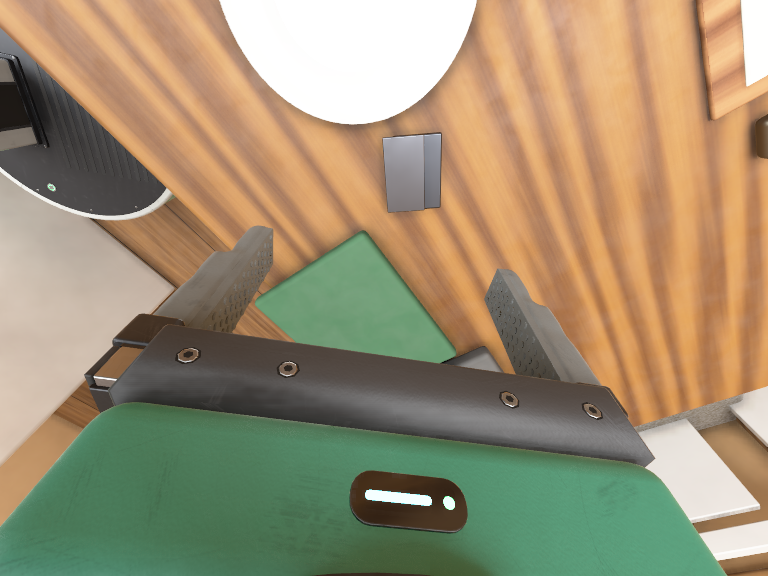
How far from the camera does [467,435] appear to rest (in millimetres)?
65

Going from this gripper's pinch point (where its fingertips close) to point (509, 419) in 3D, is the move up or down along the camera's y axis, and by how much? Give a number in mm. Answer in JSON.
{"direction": "down", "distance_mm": 40}

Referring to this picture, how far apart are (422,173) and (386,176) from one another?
0.044 metres

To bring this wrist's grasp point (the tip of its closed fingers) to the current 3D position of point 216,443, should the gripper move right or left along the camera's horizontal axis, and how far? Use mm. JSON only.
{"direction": "left", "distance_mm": 28}

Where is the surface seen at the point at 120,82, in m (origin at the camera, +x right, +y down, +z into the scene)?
(-0.286, -0.223, 0.354)

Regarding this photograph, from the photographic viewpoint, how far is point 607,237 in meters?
0.447

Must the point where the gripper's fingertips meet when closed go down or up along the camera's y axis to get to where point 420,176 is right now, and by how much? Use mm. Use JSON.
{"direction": "up", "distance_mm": 124}

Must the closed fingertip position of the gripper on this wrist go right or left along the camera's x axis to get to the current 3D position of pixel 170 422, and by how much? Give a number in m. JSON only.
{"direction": "left", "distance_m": 0.037}

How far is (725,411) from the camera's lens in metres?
1.058

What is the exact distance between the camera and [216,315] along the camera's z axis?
10.2 cm

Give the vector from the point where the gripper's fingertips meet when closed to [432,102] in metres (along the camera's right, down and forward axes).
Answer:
(0.053, -0.194, 0.196)

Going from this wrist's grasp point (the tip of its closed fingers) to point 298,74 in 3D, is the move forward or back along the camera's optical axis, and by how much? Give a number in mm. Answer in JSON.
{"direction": "forward", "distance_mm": 170}

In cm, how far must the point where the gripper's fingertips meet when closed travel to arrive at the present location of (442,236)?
30.2

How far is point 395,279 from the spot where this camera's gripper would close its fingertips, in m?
0.300

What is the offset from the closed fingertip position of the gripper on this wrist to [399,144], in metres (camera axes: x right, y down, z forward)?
(0.017, -0.154, 0.212)

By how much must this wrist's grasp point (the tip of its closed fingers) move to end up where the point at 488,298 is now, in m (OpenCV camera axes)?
(0.053, 0.017, 0.004)

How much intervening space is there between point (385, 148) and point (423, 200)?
0.256 feet

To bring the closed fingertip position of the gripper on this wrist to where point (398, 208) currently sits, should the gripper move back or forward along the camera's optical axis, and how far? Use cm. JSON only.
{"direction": "forward", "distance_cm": 25.4}

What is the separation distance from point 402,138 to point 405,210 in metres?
0.085

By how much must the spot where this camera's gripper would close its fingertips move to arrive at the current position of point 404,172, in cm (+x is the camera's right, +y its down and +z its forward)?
(2.4, -12.8, 22.9)
